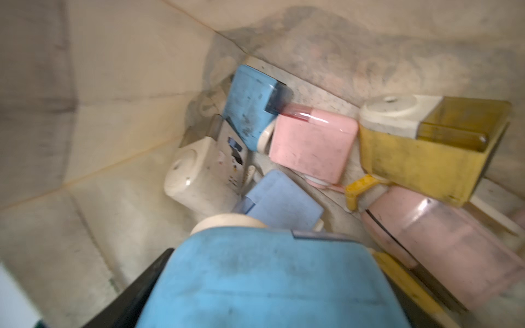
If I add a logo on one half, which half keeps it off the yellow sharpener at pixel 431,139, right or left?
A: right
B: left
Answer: B
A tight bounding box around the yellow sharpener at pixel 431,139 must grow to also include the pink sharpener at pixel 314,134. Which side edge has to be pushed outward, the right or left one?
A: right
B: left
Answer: B
